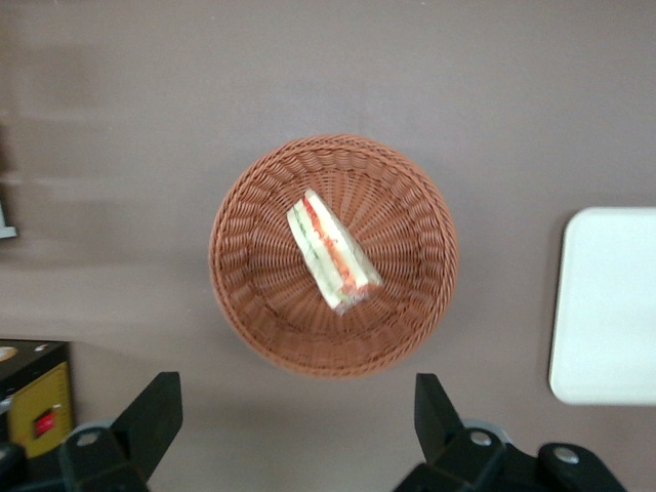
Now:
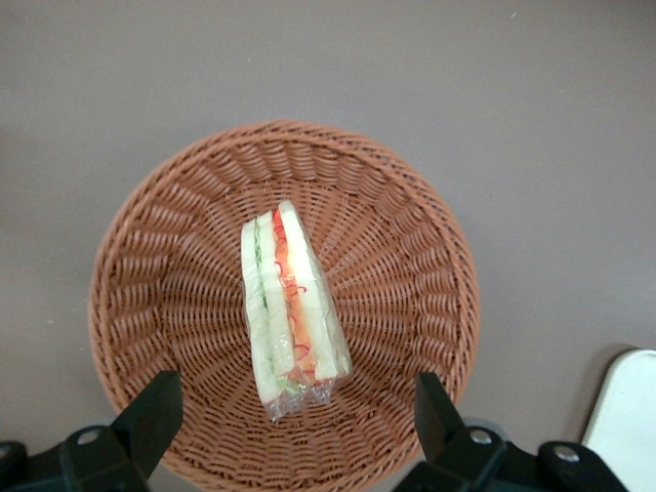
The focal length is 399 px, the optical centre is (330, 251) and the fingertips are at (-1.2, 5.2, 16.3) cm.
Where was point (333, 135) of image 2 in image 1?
[325, 140]
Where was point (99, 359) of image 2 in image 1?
[230, 319]
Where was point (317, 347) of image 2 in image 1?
[352, 270]
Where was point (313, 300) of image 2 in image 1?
[343, 245]
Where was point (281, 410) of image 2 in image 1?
[344, 308]
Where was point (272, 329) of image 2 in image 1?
[325, 268]
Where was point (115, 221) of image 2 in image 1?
[212, 236]
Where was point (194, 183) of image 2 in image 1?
[249, 198]
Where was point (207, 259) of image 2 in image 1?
[271, 242]
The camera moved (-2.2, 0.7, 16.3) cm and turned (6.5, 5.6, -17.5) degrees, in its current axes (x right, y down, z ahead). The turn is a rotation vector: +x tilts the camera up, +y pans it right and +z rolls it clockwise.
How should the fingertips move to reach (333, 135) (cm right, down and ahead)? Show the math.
In image 1: (325, 140)
Lens distortion: small
Corrected for the turn = (325, 140) rotated by (-6.5, -5.6, 17.5) degrees = (313, 184)
Parallax in y = 184 - 135 = 49 px
Pixels from centre = 184 - 251 = -67 px
Depth = (focal length * move down - pixels from centre * move ahead) / parallax = (399 * 0.7 - (-67) * 16.3) / 49 = (279.3 - (-1092.1)) / 49 = 1371.4 / 49 = 28.0 cm
Right of the camera = (x - centre x) * depth / focal length = (333 - 330) * 28.0 / 399 = 0.2 cm
Down from the camera = (y - centre y) * depth / focal length = (135 - 251) * 28.0 / 399 = -8.1 cm
From the fingertips = (right, down, depth) - fingertips = (0.2, -8.1, 28.0) - (-1.2, 5.2, 16.3) = (1.4, -13.3, 11.7) cm
If I closed now, would that point be between the fingertips? no
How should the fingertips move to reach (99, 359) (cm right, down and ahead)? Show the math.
In image 1: (230, 319)
Lens distortion: small
Corrected for the turn = (230, 319) rotated by (-6.5, -5.6, 17.5) degrees = (161, 327)
Parallax in x = 161 - 99 = 62 px
Pixels from centre = 161 - 330 = -169 px
Depth = (focal length * move right - pixels from centre * move ahead) / parallax = (399 * (-2.2) - (-169) * 16.3) / 62 = (-877.8 - (-2754.7)) / 62 = 1876.9 / 62 = 30.3 cm
Right of the camera ≈ -17.8 cm
Down from the camera ≈ 8.2 cm
From the fingertips = (right, down, depth) - fingertips = (-17.8, 8.2, 30.3) - (-1.2, 5.2, 16.3) = (-16.6, 3.0, 14.0) cm
If I closed now, would that point be between the fingertips? no
